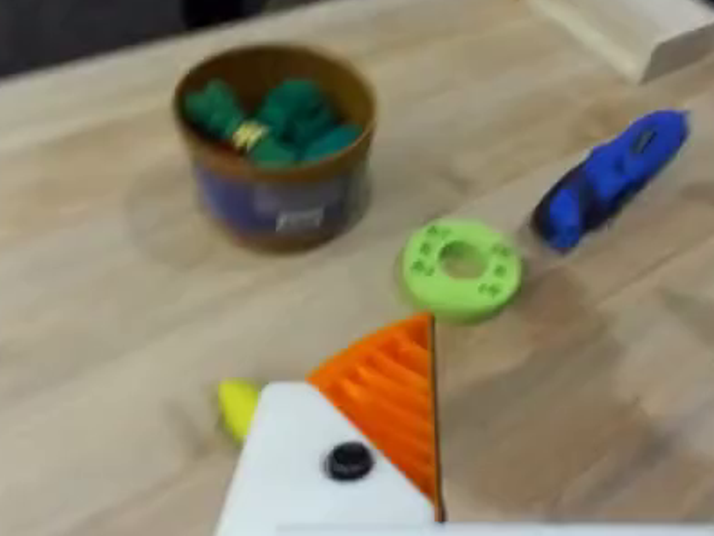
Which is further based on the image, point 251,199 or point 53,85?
point 53,85

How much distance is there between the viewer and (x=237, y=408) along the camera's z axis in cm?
39.6

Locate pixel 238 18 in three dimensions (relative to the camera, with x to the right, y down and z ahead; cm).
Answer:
(-28.3, -60.7, 167.1)

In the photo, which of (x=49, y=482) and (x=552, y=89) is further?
(x=552, y=89)

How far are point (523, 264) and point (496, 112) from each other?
7.34 inches

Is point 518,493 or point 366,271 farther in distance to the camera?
point 366,271

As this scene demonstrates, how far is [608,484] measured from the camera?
1.315 feet

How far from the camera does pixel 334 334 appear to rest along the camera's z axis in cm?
46.1

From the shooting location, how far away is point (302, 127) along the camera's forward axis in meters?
0.50

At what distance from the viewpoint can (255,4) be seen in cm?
206.0

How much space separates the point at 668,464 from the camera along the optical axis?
410mm

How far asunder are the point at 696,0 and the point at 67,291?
0.67 m

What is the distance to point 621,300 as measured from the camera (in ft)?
1.61

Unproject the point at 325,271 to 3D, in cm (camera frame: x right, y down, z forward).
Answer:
(-2.3, 0.3, 49.6)

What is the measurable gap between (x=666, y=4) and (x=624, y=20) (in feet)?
0.17

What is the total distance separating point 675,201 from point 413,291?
10.58 inches

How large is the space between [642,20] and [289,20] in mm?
364

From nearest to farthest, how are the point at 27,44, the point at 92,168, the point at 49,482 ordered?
the point at 49,482 → the point at 92,168 → the point at 27,44

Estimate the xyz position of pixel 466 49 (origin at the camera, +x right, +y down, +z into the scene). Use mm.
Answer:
(115, -228, 687)

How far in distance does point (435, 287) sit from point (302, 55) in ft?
0.67

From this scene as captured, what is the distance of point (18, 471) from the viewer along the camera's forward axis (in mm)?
398

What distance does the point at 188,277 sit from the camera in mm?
488

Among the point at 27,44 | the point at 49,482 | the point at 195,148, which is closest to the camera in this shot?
the point at 49,482
